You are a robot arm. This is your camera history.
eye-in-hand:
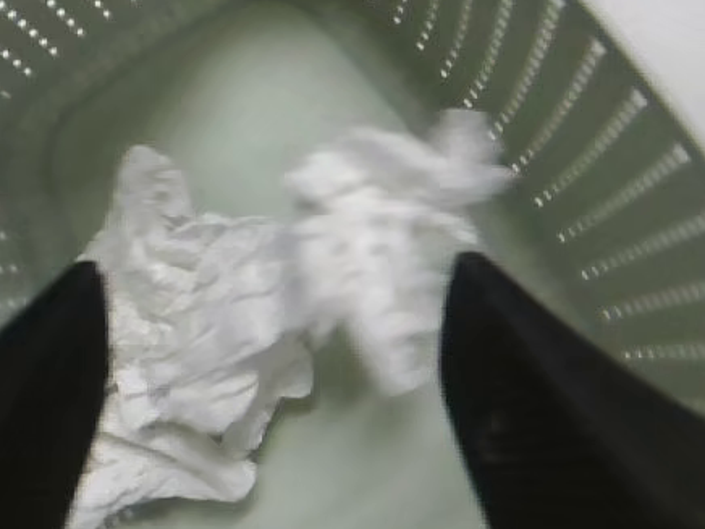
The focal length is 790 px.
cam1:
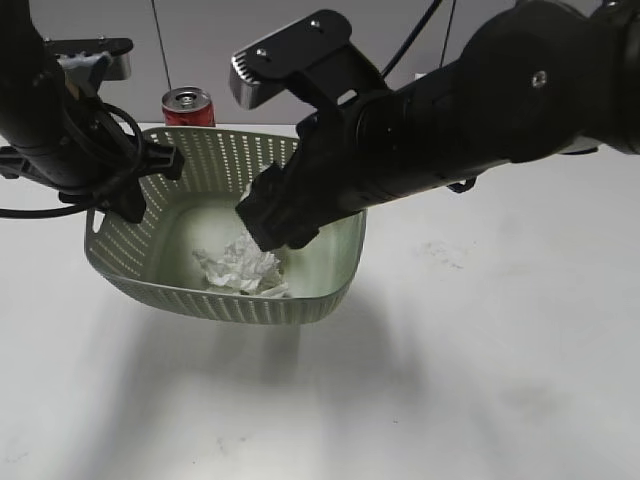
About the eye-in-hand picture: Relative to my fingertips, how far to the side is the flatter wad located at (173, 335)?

left: 35 mm

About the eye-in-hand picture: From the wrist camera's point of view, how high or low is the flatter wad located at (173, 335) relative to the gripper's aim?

down: 96 mm

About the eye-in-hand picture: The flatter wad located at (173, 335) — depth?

~276 mm

